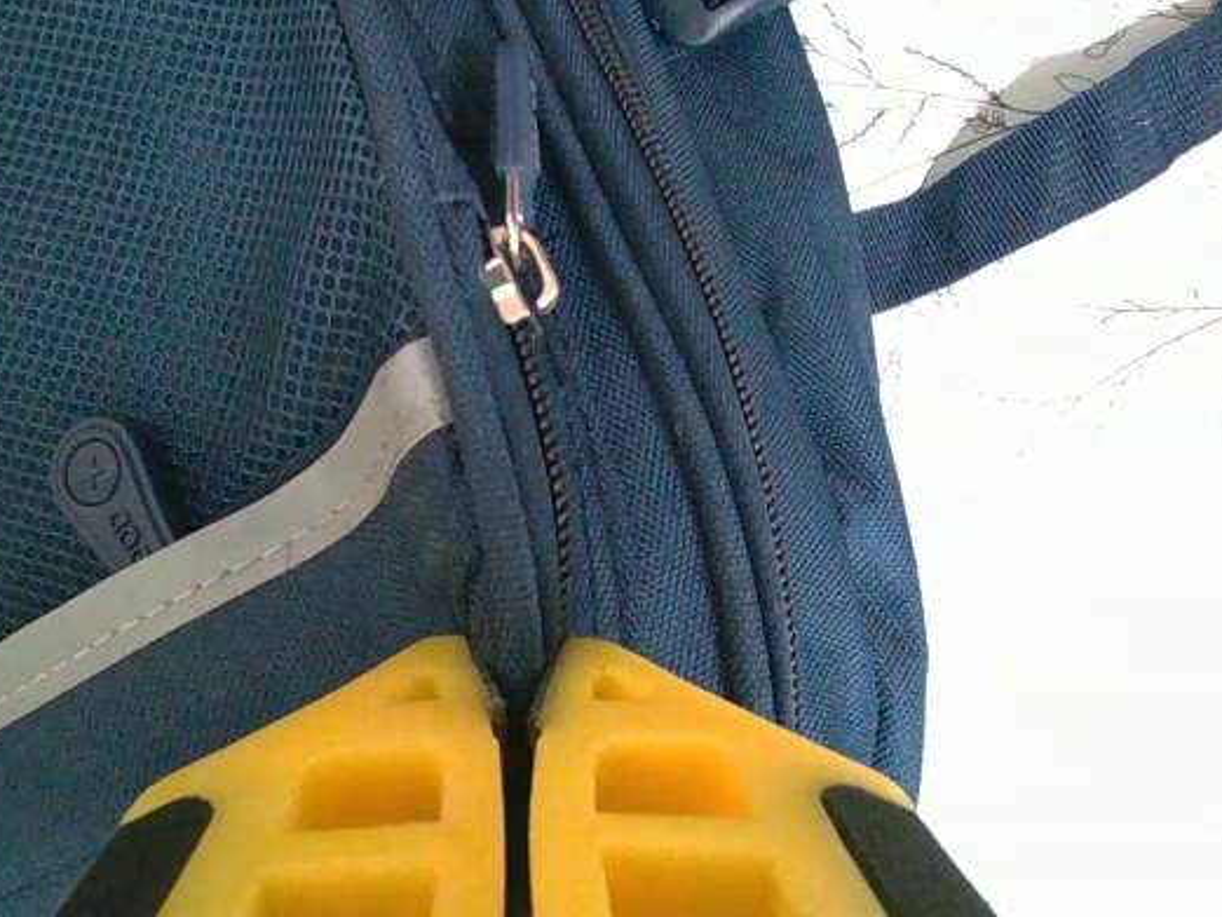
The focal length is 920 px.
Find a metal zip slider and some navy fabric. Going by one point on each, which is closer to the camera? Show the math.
Metal zip slider: at (519, 254), depth ≈ 9.2 cm
Navy fabric: at (1082, 155), depth ≈ 20.3 cm
Compare the depths: 9.2 < 20.3
Closer: metal zip slider
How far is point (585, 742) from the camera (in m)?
0.070
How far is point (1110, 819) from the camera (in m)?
0.205
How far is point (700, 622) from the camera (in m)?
0.102
